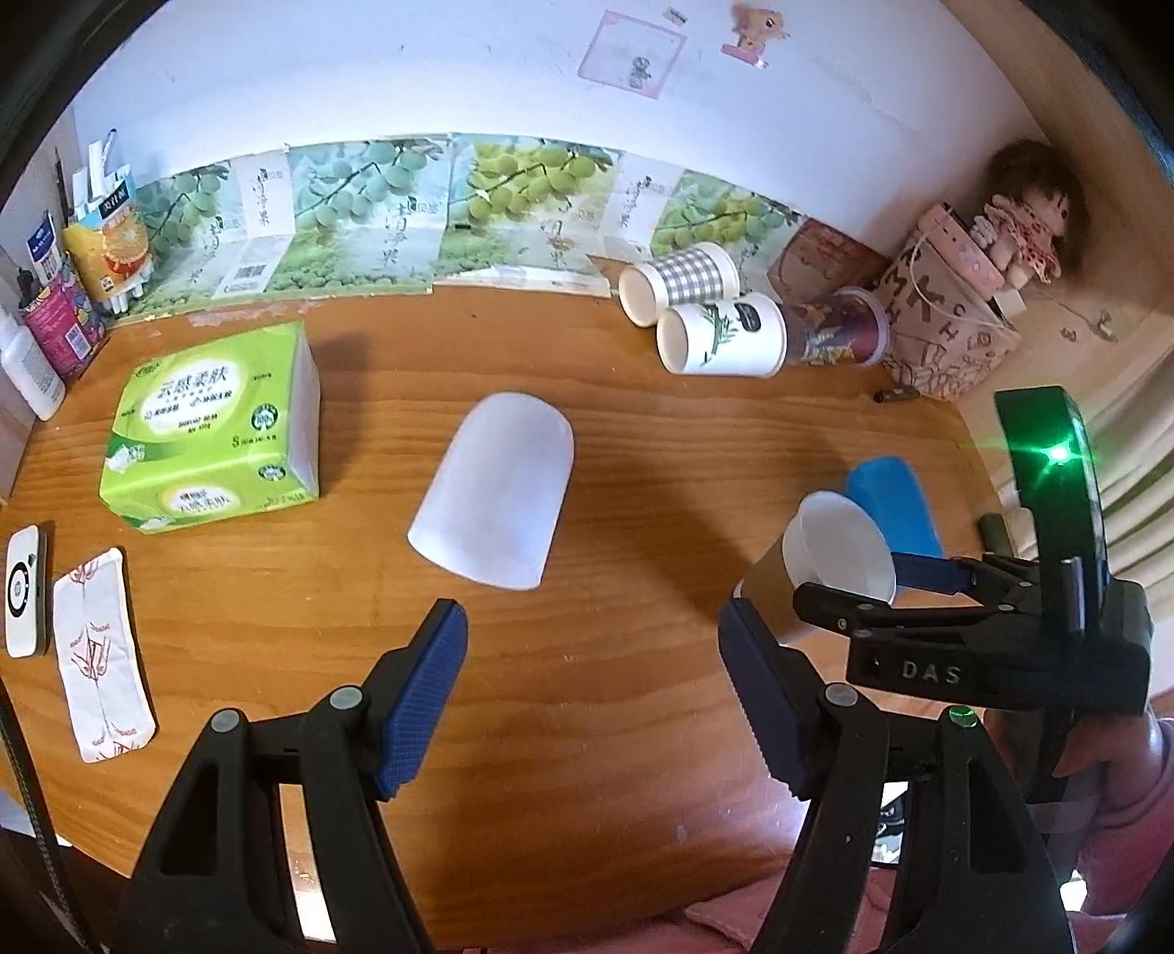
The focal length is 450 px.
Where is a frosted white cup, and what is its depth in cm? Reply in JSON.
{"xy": [486, 518], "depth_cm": 19.5}
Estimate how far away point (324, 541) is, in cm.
21.9
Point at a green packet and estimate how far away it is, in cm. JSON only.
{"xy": [213, 435], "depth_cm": 15.9}
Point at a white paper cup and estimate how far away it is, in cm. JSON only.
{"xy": [698, 273], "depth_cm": 32.8}
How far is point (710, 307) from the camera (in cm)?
30.9
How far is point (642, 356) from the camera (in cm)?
34.7
